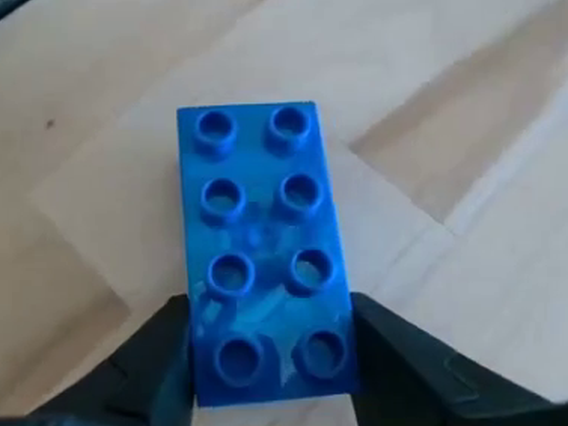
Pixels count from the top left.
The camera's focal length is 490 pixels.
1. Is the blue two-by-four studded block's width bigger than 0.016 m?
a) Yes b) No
a
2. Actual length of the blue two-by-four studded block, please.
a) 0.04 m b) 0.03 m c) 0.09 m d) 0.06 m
d
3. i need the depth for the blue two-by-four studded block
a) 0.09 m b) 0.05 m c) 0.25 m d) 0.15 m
a
